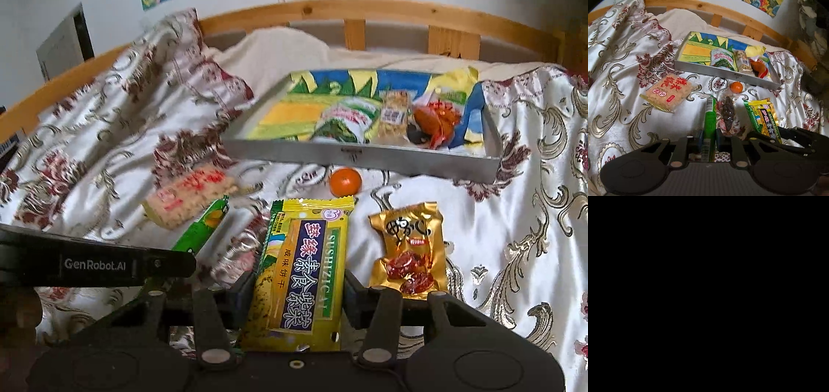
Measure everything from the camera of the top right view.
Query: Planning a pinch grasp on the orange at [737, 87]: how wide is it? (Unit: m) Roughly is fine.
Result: 0.04 m
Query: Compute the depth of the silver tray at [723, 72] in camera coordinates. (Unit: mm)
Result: 306 mm
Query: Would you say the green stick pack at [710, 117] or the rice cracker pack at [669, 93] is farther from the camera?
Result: the rice cracker pack
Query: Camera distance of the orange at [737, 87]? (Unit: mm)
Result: 292 mm
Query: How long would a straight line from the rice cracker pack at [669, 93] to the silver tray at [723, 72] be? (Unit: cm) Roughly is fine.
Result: 17 cm
